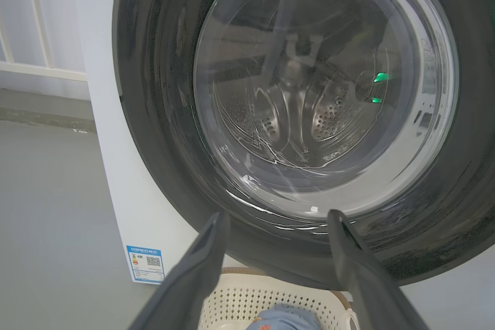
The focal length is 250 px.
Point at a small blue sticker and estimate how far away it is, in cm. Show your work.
Location: (146, 259)
Opposite edges: (129, 263), (162, 266)
Size in pixels = √((162 − 129)² + (266 − 263)²) = 33 px
True size ≈ 6.8 cm
Depth = focal length × true size / size in pixels = 250 × 6.8 / 33 = 51.5 cm
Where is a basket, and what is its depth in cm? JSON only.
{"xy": [246, 293], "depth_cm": 49.5}
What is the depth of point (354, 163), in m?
0.42
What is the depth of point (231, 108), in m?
0.37
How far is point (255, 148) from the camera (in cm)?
41.0
